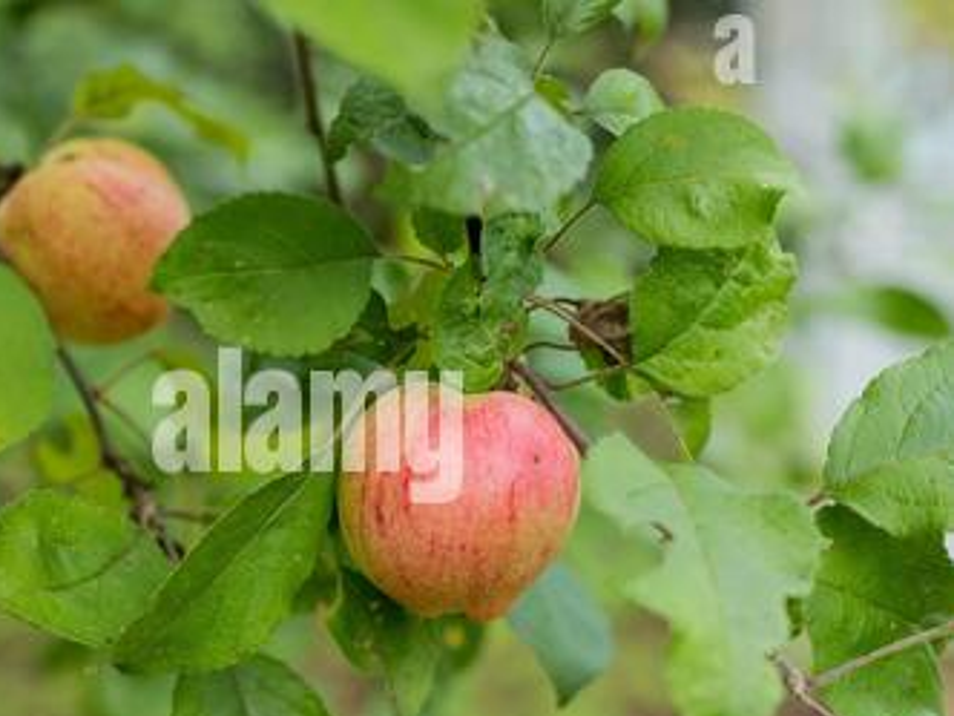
In this image, the depth of the unripe fruit located at column 481, row 504 is roughly 69 cm.
Measured in 3D, the distance from the unripe fruit located at column 481, row 504 to the green leaf located at column 711, row 582 is 9 cm.
The estimated depth of the green leaf located at column 711, row 582 from the camera is 61 cm.
The distance from the camera to point column 79, row 516 is 72 cm.
The depth of point column 714, row 355 is 70 cm.
Looking through the camera, point column 642, row 309 is about 70 cm away.
Point column 33, row 530 has a depth from the camera of 71 cm.
